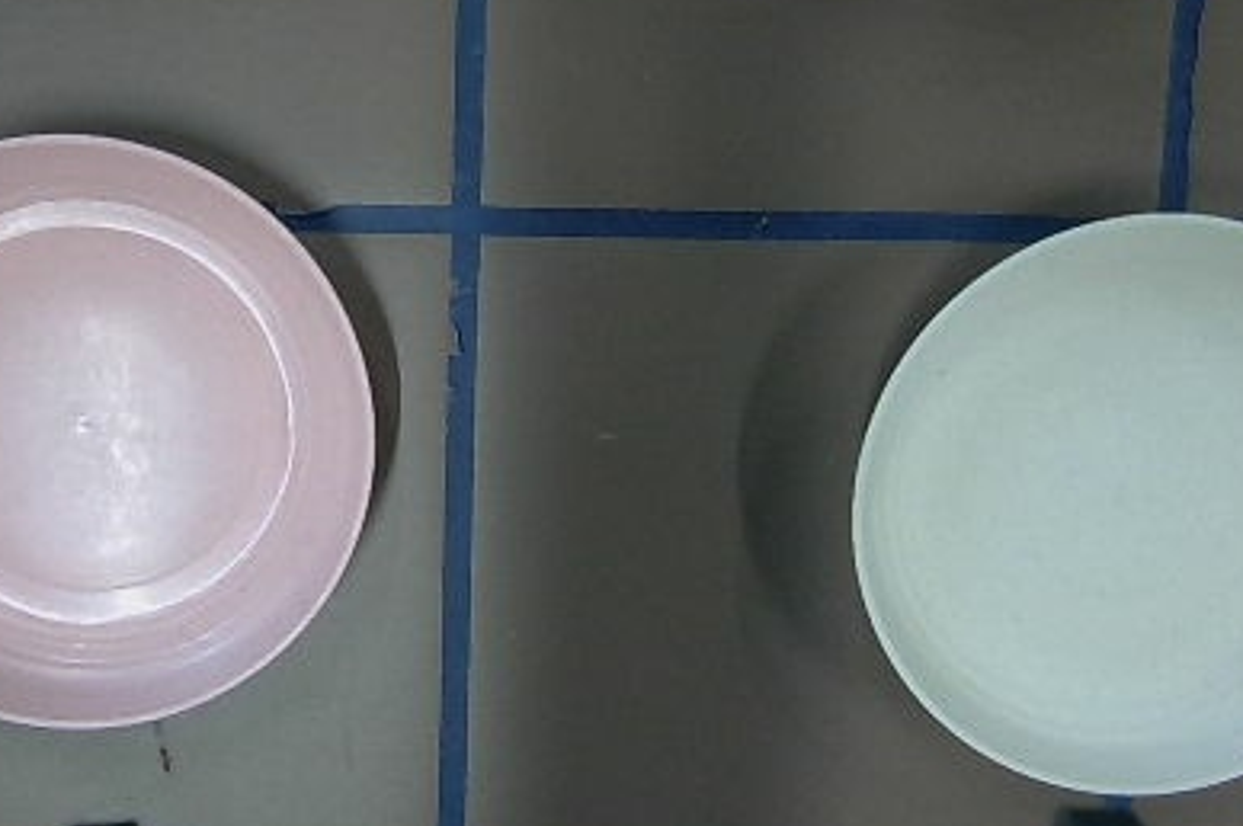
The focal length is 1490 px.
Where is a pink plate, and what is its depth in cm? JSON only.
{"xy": [68, 427], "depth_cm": 51.3}
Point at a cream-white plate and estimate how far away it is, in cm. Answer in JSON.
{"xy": [1148, 504], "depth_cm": 51.6}
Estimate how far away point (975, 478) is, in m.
0.514
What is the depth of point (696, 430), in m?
0.519
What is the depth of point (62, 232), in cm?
50.3
